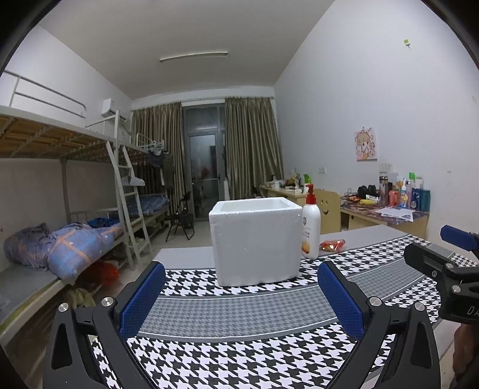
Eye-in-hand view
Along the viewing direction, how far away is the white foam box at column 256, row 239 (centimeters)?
Its depth is about 34.2 centimeters.
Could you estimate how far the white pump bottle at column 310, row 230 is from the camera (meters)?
Looks like 0.443 meters.
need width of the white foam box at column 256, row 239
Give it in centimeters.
Just about 17.5 centimeters.
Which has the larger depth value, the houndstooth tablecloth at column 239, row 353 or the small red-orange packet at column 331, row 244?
The small red-orange packet, I'd say.
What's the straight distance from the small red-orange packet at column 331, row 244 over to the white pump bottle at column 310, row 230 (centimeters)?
~10.8 centimeters
